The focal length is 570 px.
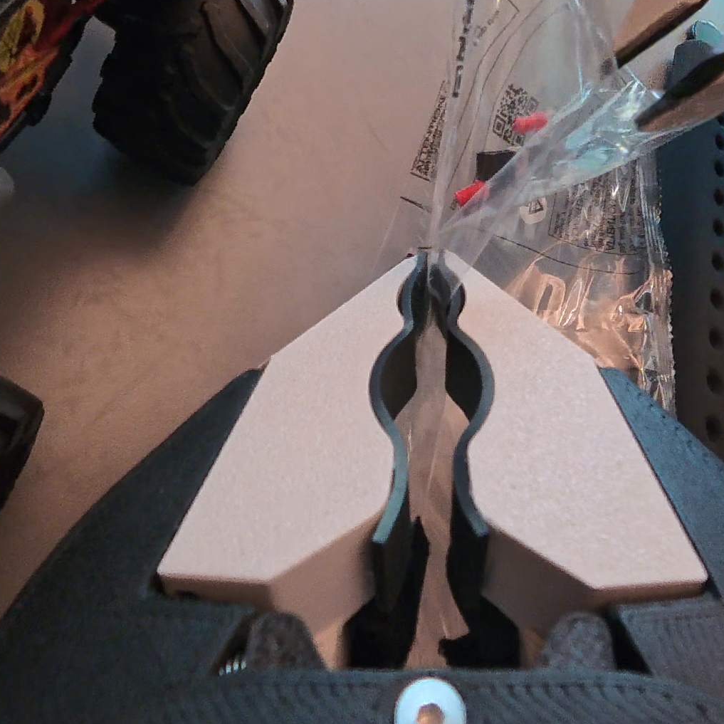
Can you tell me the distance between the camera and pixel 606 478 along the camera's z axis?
2.90 inches

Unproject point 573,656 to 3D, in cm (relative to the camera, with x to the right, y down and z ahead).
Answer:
(2.1, 2.9, 5.6)

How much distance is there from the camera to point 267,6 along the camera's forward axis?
12.5cm

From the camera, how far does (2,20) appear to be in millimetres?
73

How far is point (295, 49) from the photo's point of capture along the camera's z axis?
0.194 meters

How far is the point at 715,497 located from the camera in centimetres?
6.9

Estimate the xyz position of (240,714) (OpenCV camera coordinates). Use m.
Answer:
(-0.010, 0.030, 0.054)

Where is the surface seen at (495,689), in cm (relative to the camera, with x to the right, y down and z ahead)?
(1.3, 2.9, 5.2)

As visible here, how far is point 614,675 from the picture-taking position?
0.169ft

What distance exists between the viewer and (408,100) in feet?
0.699

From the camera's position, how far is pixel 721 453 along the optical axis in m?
0.212

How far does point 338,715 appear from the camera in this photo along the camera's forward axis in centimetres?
5.2
